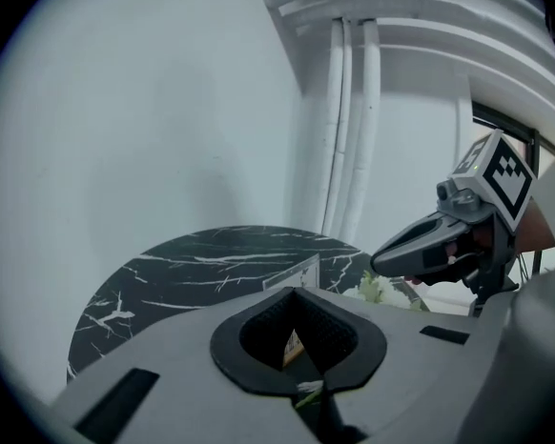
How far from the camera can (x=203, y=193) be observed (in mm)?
528

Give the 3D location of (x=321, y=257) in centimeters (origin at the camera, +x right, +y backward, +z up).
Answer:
(13.8, -43.2, -11.3)

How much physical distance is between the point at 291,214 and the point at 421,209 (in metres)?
0.845

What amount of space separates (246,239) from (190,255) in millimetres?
195

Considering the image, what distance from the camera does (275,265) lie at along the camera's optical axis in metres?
0.388

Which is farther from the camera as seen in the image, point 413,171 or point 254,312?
point 413,171

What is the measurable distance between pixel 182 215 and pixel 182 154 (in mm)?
216

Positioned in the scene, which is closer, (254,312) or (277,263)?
(254,312)

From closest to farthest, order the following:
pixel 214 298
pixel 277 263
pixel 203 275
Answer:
pixel 214 298 → pixel 203 275 → pixel 277 263

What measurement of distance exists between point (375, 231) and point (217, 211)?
866mm

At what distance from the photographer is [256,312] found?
72 millimetres

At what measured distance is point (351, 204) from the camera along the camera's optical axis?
65.3cm

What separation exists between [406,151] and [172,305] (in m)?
1.111

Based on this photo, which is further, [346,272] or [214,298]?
[346,272]

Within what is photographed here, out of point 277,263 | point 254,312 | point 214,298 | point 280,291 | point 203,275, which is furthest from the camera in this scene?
point 277,263

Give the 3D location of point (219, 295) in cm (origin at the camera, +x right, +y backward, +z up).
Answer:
(-12.2, -27.6, -15.5)

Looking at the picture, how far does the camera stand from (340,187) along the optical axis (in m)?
0.691

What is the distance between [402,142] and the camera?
1.827 ft

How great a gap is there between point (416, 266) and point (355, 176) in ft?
2.065

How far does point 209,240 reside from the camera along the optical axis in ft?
1.604

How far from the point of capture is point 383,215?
0.714m

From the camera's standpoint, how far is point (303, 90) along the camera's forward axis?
784 millimetres

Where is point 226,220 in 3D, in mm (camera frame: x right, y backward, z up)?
(-233, -644, 6)
